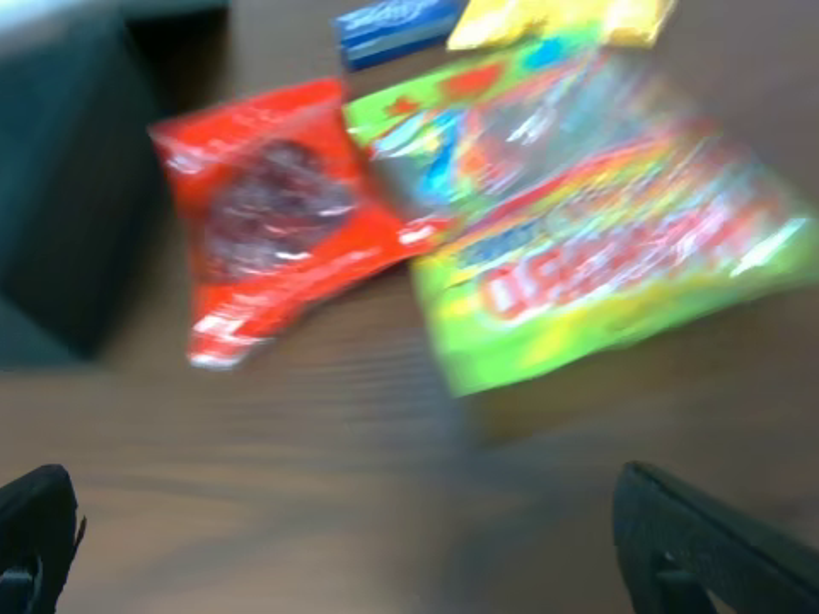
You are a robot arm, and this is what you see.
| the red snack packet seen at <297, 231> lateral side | left |
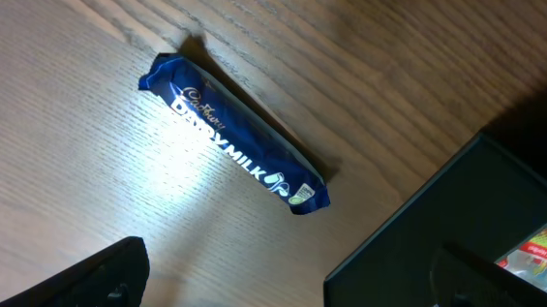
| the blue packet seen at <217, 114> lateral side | left |
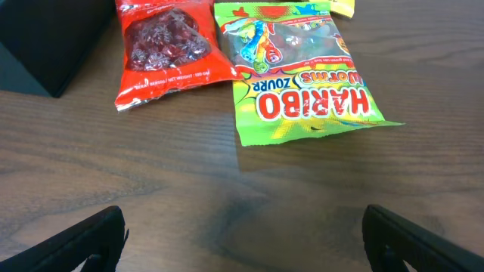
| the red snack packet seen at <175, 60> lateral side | left |
